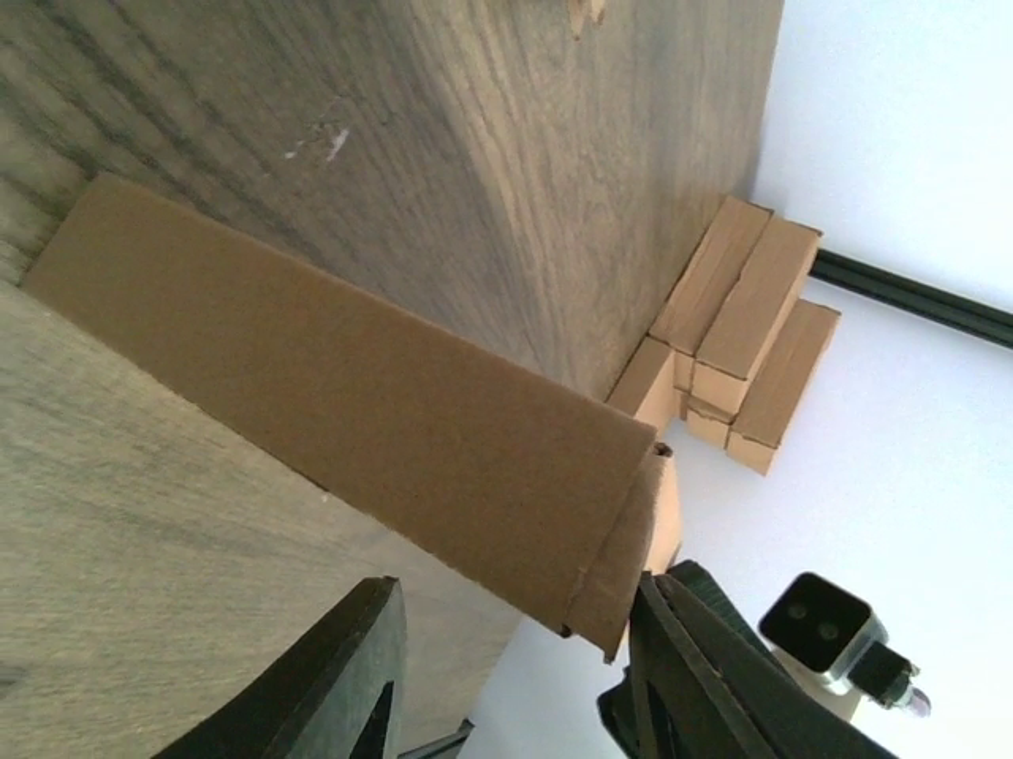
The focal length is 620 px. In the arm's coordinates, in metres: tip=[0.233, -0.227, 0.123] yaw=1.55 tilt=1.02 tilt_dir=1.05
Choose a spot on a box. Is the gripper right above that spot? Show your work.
Box: pixel (364, 427)
Where the gripper would land: (81, 314)
Offset right in the image ≈ 0.006 m
Offset up in the image ≈ 0.016 m (measured parallel to the ground, though from here the point appears below the landing spot)
Image right, in the arm's axes = (cos(yaw), sin(yaw)) = (cos(1.55), sin(1.55)) = (0.021, 1.000)
Image up, in the arm's axes = (-sin(yaw), cos(yaw)) = (-1.000, 0.021)
Move = offset right × image right + offset up × image up = 0.006 × (0.021, 1.000) + 0.016 × (-1.000, 0.021) = (-0.016, 0.006) m
Target = tip + move = (0.233, -0.227) + (-0.016, 0.006) = (0.217, -0.221) m
Length of the move = √((-0.016)² + 0.006²) = 0.017 m
Lined up (within 0.02 m)? 0.017 < 0.02, so yes
